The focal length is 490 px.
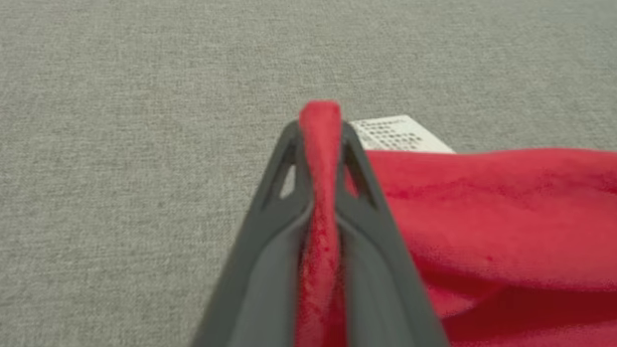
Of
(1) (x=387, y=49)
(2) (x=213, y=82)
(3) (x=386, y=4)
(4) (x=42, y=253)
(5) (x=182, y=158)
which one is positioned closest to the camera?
(4) (x=42, y=253)

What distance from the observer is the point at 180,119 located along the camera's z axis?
0.20m

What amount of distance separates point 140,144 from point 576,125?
193 mm

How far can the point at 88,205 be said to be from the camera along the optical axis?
0.545 ft

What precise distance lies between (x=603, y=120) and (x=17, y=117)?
26.0 centimetres

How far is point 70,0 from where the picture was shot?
0.839 ft

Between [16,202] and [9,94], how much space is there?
6.0 centimetres

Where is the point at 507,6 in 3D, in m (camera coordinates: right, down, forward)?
(0.130, -0.109, 0.307)

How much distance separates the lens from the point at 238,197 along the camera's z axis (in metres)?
0.18

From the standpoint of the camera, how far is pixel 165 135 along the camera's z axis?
0.626 ft

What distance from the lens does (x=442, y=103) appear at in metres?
0.22

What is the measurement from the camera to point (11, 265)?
0.491ft

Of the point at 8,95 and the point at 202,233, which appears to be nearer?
the point at 202,233

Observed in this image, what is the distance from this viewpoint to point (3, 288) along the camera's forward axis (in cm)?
14.5

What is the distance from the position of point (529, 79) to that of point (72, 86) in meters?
0.22

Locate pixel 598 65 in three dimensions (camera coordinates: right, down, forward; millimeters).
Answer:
(161, -60, 264)

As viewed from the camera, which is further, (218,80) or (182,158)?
(218,80)

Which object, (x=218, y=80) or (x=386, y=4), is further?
(x=386, y=4)

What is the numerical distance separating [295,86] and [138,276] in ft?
0.36

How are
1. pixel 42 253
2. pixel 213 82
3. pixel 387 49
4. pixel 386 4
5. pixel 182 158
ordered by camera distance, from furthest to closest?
1. pixel 386 4
2. pixel 387 49
3. pixel 213 82
4. pixel 182 158
5. pixel 42 253

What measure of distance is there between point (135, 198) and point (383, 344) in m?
0.13

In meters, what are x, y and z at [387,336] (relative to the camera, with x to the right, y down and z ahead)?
(0.010, 0.021, 0.065)

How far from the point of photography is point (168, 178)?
178 millimetres
